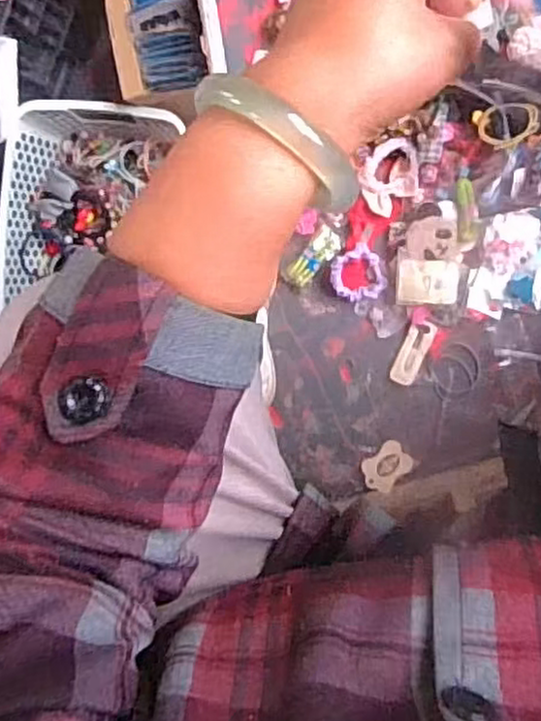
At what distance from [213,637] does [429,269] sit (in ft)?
1.768

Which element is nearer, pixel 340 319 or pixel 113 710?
pixel 113 710

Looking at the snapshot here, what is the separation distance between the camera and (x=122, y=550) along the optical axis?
29.4 centimetres

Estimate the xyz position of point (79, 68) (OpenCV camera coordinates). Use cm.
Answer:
(-22.1, -34.0, 81.7)

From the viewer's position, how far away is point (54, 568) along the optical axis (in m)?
0.278

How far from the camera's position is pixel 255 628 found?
28.9 centimetres

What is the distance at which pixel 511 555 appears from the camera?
0.291 meters

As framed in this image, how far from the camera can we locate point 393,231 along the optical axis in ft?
2.518

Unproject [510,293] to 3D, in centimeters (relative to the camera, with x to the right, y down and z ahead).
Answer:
(26.6, -7.5, 75.4)

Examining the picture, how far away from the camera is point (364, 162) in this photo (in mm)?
736

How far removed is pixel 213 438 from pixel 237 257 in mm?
82

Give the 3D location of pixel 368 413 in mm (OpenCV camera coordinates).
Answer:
(116, 61, 816)

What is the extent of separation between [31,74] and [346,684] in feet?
2.315

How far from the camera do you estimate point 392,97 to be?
0.851ft

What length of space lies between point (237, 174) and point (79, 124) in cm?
61.1

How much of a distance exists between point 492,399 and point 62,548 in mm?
600

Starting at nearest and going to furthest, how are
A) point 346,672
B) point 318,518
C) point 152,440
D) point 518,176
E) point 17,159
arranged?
point 346,672 → point 152,440 → point 318,518 → point 518,176 → point 17,159

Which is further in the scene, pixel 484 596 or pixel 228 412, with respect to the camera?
pixel 228 412

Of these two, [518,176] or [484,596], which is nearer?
[484,596]

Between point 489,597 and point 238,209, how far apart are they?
0.176 m

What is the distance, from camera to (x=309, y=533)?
0.436 m

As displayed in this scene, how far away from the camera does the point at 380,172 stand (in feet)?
2.484

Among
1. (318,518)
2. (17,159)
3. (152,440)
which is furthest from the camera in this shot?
(17,159)
